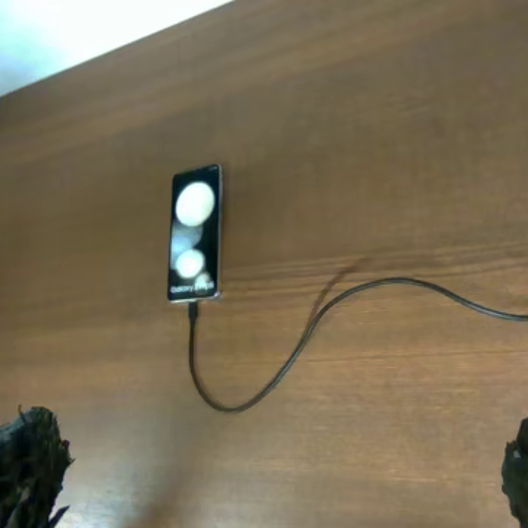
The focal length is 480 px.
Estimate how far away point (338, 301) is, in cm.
48.2
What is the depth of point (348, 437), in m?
0.45
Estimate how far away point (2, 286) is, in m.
0.70
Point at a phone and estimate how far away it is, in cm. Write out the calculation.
Location: (195, 185)
Edge pixels: (193, 302), (197, 168)
Size in the image = √((197 − 193)² + (302 − 168)²) = 134 px
Physical size ≈ 16.8 cm
Depth = focal length × physical size / size in the image = 480 × 16.8 / 134 = 60.2 cm
